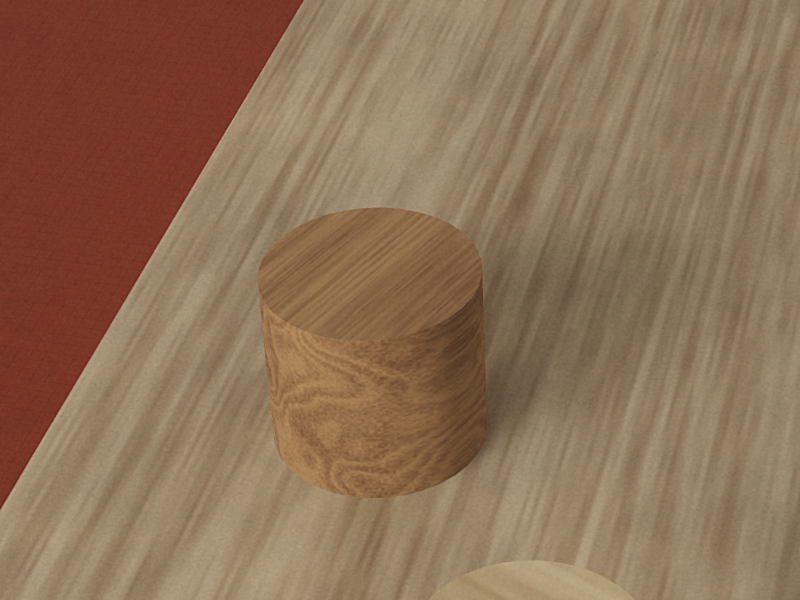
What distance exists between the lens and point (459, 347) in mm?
520

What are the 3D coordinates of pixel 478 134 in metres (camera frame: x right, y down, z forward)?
(0.022, -0.046, 0.654)

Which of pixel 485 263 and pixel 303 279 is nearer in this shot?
pixel 303 279

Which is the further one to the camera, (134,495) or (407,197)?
(407,197)

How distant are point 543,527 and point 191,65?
5.342 ft

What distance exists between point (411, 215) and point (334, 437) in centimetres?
5.6

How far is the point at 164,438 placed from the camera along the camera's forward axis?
1.821ft

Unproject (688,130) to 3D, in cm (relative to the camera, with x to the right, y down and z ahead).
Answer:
(8.0, -4.7, 65.1)

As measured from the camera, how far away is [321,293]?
1.712 ft

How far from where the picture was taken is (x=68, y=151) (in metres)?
2.011

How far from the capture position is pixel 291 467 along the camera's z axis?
0.543 meters

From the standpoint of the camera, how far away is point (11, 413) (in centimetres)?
173.1

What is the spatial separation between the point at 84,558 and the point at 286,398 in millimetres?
57

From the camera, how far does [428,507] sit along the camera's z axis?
53.1cm

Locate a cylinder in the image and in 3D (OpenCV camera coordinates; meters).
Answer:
(375, 351), at (-0.005, 0.011, 0.509)

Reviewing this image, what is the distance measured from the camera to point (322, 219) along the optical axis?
545mm

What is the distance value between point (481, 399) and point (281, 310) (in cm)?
5.4

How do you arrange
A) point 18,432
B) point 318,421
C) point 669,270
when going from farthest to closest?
point 18,432, point 669,270, point 318,421
